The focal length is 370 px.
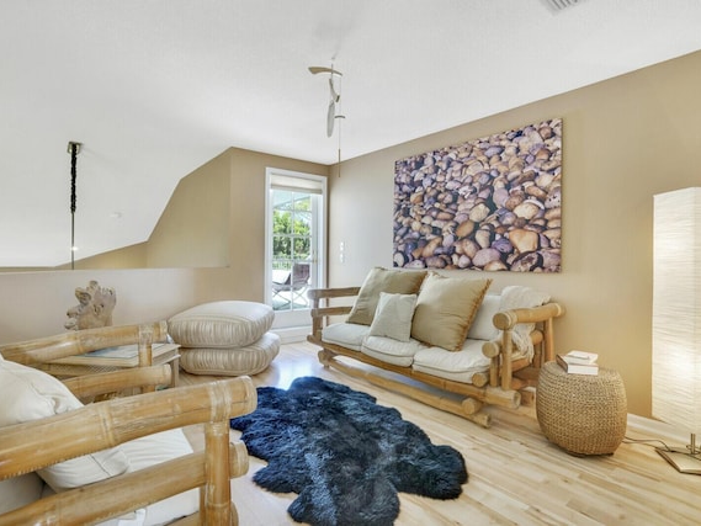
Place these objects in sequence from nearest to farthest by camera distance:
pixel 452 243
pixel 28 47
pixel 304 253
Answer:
pixel 28 47 < pixel 452 243 < pixel 304 253

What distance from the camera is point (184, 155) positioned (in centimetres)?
425

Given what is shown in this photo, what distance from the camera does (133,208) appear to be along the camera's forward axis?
474 cm

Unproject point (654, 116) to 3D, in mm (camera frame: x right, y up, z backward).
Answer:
(1946, 938, -2336)

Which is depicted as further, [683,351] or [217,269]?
[217,269]

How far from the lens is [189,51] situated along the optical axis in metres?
2.20

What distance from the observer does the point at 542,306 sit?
2.65 metres

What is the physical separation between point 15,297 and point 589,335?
432 cm

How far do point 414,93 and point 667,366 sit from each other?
237 cm

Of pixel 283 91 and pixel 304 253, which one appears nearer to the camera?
pixel 283 91

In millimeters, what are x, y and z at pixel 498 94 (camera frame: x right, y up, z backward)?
(1121, 1281, -2772)

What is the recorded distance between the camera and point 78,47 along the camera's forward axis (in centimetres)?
215

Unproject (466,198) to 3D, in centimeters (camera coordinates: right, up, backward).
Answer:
(106, 59, -334)

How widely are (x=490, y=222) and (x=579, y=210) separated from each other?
2.19ft

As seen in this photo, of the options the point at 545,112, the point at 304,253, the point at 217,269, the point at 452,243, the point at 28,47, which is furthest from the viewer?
the point at 304,253

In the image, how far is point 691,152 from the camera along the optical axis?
2.20 metres

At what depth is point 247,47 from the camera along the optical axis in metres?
2.17

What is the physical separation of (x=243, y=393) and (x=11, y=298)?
3005 millimetres

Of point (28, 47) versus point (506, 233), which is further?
point (506, 233)

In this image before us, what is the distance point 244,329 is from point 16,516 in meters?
2.64

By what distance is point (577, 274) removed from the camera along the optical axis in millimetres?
2678

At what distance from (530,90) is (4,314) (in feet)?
14.1

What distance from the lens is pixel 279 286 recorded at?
15.3 ft
